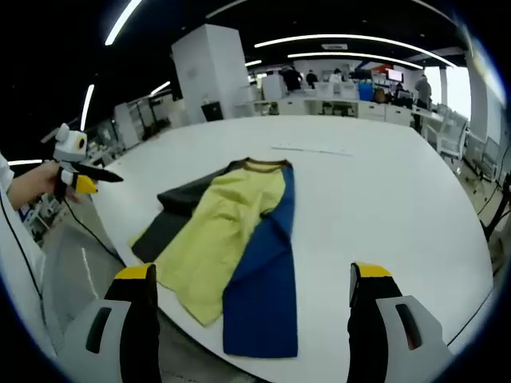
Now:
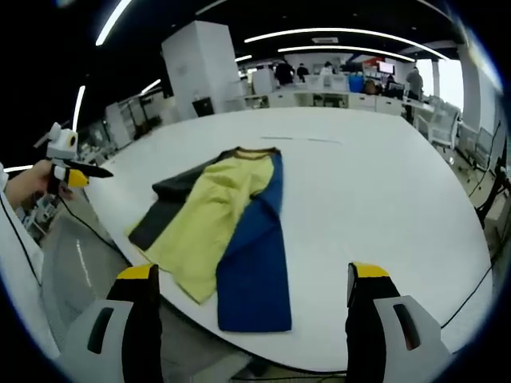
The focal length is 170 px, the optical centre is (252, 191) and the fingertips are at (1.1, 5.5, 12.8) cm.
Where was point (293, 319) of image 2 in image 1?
[299, 344]
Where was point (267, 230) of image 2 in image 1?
[278, 253]
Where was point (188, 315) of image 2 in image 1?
[193, 336]
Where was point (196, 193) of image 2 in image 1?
[203, 207]
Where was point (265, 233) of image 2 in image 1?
[275, 257]
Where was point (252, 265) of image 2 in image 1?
[261, 290]
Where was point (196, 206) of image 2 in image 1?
[203, 221]
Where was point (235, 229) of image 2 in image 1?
[245, 251]
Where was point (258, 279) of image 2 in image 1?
[266, 305]
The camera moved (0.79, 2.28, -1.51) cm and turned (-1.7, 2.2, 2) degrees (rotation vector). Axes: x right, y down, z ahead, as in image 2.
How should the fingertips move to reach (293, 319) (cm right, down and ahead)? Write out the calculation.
Same point in image 1: (299, 344)
Lens distortion: too large to triangulate
Estimated depth ≈ 14.7 cm
Right of the camera ≈ 4.6 cm
Down from the camera ≈ 14.4 cm
Offset = (right, down, depth) − fingertips = (4.6, 14.4, 14.7) − (1.1, 5.5, 12.8) = (3.5, 8.9, 1.9) cm
If I closed now, would that point be between the fingertips? no
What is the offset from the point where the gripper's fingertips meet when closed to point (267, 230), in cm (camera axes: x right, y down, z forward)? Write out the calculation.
Same point in image 1: (278, 253)
Lens distortion: too large to triangulate
Estimated depth ≈ 25.4 cm
Right of the camera = (x − centre x) × depth ÷ focal length = (267 − 252) × 25.4 ÷ 170 = 2.2 cm
Down from the camera = (y − centre y) × depth ÷ focal length = (230 − 191) × 25.4 ÷ 170 = 5.8 cm
Offset = (right, down, depth) − fingertips = (2.2, 5.8, 25.4) − (1.1, 5.5, 12.8) = (1.1, 0.3, 12.6) cm
If I closed now, would that point be between the fingertips? no
